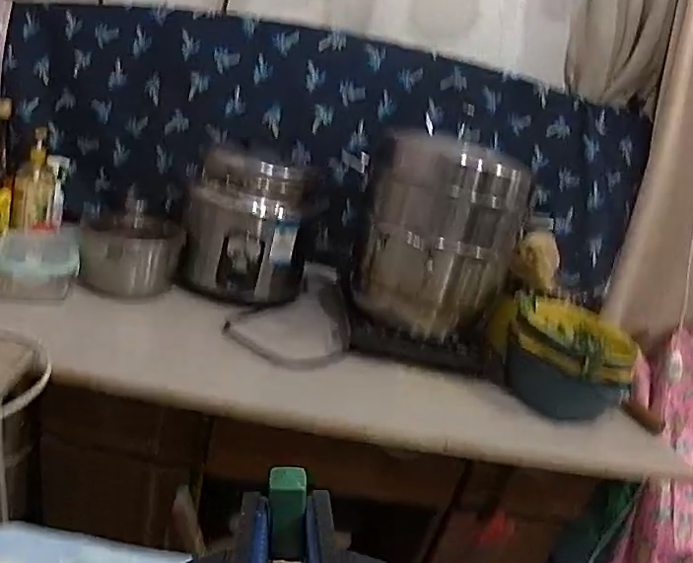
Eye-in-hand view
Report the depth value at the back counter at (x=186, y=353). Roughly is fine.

85 cm.

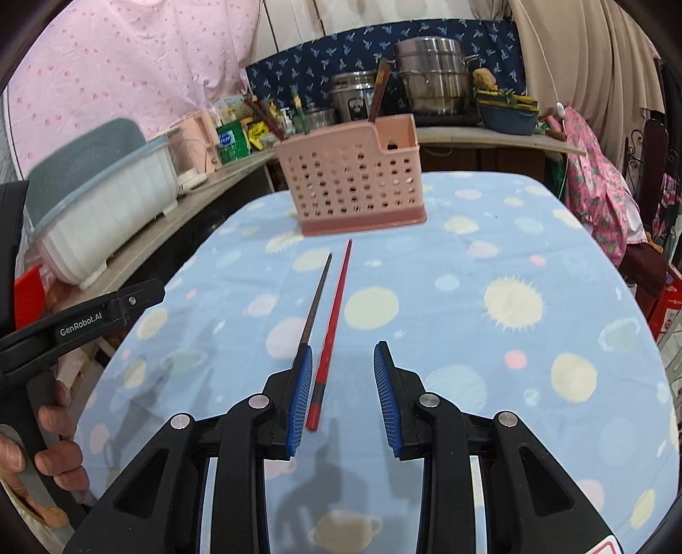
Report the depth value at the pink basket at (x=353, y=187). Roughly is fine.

33 cm.

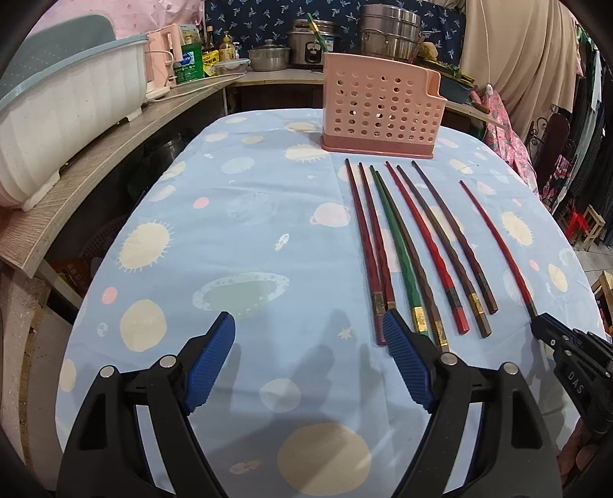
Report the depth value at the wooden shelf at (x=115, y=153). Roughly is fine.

22 cm.

